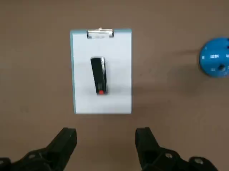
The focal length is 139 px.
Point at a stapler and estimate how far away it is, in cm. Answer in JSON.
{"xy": [98, 75], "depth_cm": 43.3}
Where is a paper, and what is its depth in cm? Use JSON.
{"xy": [118, 71], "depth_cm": 50.5}
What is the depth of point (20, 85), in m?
0.52
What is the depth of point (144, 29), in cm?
48.5
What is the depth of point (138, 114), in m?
0.53
